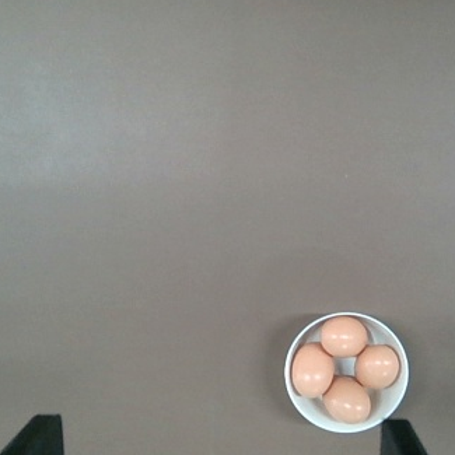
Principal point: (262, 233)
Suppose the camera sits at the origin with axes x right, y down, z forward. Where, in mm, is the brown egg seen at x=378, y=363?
[111, 124, 517]
